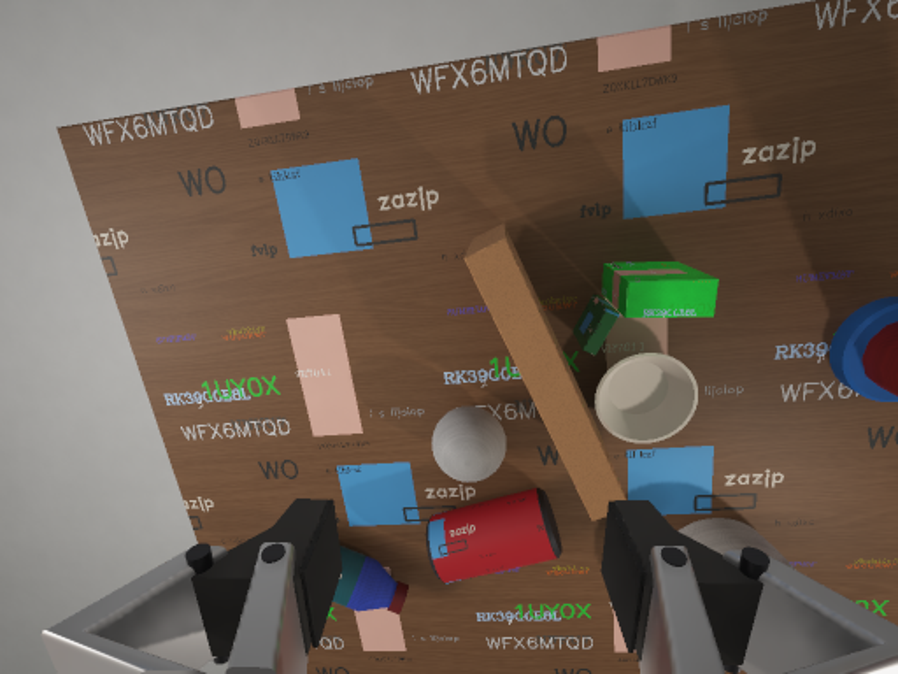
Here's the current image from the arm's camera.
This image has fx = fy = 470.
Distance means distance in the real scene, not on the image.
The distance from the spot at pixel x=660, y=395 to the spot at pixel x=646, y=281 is 6.1 inches.
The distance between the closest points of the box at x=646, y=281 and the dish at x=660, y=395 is 1.8 inches.
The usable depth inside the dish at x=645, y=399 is 1.0 inches.
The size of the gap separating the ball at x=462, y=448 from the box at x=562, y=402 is 1.9 inches.
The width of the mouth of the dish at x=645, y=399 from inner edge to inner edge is 3.2 inches.
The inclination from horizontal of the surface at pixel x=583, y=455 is 0°.
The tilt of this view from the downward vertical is 19°.
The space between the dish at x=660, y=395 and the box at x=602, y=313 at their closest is 1.1 inches.
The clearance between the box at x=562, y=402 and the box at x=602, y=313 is 0.6 inches.
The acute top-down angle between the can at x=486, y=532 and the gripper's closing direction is 20°.
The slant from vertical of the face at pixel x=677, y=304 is 90°.
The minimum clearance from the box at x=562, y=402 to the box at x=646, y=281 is 2.1 inches.
